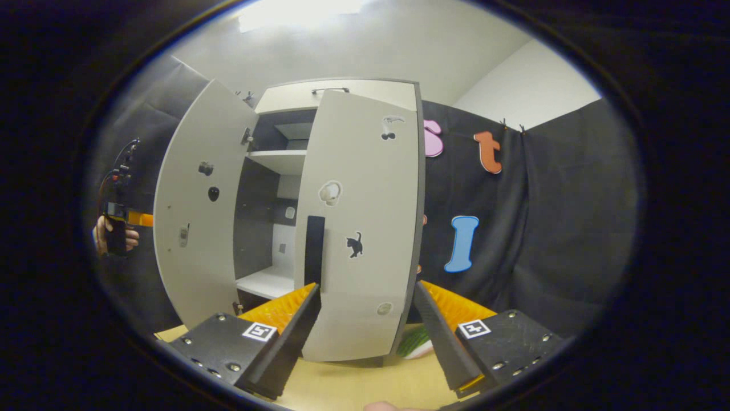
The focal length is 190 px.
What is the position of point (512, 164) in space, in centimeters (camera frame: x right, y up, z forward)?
(86.1, 30.4, 78.8)

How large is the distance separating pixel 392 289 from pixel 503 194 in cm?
85.6

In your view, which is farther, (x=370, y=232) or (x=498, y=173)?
(x=498, y=173)

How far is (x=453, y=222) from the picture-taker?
78.6 centimetres

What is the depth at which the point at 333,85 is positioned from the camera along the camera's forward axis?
452 millimetres

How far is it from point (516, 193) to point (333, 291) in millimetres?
1062

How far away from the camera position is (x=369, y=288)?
384 millimetres

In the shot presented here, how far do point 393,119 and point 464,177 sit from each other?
0.573 m

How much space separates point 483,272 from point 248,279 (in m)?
1.075

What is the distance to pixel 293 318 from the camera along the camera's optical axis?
0.088 m

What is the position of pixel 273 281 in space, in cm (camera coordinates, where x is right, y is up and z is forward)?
(-31.6, -27.7, 52.6)

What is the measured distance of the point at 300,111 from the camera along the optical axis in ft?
1.479

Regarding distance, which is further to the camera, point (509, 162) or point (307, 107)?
point (509, 162)

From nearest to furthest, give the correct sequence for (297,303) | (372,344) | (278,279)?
(297,303)
(372,344)
(278,279)

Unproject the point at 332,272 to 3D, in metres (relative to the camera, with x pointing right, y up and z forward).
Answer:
(-0.071, -0.152, 0.368)

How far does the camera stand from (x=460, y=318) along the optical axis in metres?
0.082

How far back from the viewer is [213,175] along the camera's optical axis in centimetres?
30.7

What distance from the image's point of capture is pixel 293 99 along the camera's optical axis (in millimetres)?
439

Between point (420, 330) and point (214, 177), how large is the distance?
906 millimetres

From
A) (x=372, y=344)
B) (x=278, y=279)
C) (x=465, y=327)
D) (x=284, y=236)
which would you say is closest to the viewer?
(x=465, y=327)

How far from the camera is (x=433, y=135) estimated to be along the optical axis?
0.783 metres

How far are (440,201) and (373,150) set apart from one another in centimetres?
52.2

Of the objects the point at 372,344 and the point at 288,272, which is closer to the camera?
the point at 372,344
